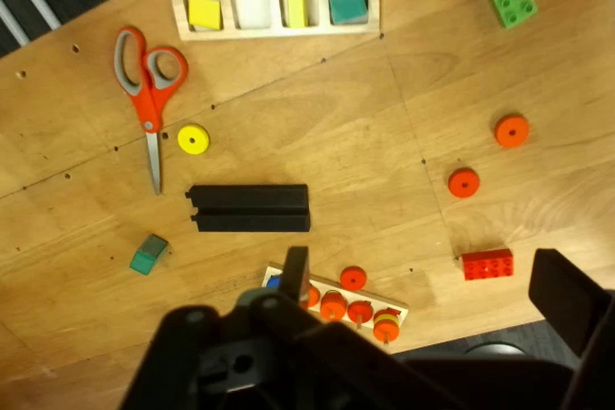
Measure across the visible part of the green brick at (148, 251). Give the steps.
True size: about 5.3 cm
Edge pixels: (136, 270), (159, 237)
Apparent size = sqrt((159 - 136)^2 + (270 - 237)^2) = 40 px
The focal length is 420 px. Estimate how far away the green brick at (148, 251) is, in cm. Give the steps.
Distance from the camera = focal length * true size / apparent size = 420 * 5.3 / 40 = 55.6 cm
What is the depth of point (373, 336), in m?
0.663
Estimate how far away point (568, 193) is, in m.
0.526
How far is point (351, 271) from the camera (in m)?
0.592
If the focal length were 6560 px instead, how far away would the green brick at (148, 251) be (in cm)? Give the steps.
Distance from the camera = focal length * true size / apparent size = 6560 * 5.3 / 40 = 869.2 cm
